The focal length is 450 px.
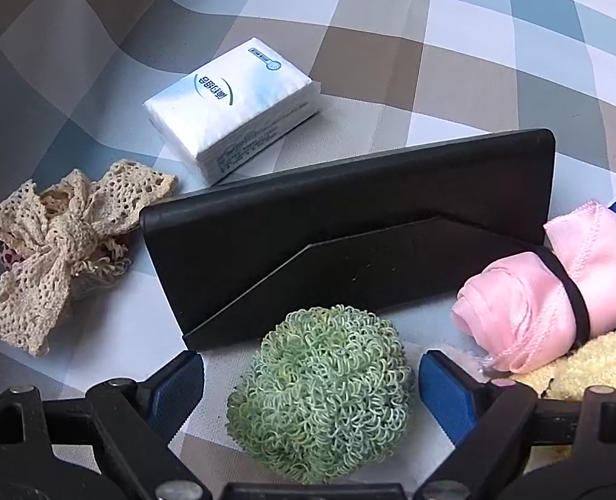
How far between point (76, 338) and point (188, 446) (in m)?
0.07

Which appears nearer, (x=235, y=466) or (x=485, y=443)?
(x=485, y=443)

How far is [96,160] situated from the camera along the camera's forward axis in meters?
0.23

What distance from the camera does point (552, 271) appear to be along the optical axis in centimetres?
15.4

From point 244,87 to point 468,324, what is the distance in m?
0.15

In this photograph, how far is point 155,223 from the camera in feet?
0.49

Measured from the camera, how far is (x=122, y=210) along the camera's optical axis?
19.9 cm

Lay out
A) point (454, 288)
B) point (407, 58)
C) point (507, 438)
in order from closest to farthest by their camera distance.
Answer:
point (507, 438) → point (454, 288) → point (407, 58)

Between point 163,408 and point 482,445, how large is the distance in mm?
76

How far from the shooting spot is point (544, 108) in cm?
24.1

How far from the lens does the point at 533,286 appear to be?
0.15 metres

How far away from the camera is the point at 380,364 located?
0.13m

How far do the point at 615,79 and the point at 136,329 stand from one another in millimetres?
346

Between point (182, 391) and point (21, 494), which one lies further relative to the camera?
point (182, 391)

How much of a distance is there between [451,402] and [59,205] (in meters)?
0.18

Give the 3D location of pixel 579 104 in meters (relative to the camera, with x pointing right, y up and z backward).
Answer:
(0.174, 0.095, -0.244)

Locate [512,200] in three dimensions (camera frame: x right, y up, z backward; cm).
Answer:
(8.2, 2.0, -16.9)

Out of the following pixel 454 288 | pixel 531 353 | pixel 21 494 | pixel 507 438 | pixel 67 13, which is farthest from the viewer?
pixel 67 13

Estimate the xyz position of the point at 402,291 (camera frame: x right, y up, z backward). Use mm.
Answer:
(38, -17, -180)

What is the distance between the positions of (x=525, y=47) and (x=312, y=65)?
150 millimetres

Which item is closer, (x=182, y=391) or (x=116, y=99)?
(x=182, y=391)

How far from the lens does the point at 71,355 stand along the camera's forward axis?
184 mm

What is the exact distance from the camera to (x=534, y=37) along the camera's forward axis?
26.9cm
